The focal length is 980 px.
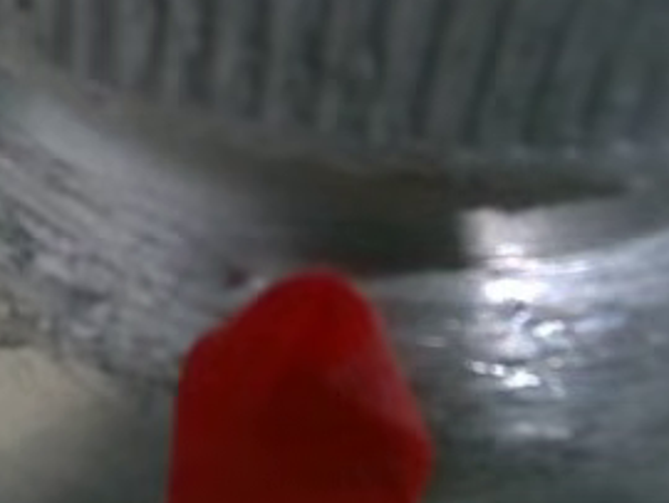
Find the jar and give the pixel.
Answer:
(377,424)

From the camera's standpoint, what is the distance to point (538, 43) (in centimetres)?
5.1

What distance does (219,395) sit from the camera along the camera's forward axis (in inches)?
2.27

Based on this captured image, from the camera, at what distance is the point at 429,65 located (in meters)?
0.051

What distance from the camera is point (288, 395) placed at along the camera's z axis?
0.058 metres
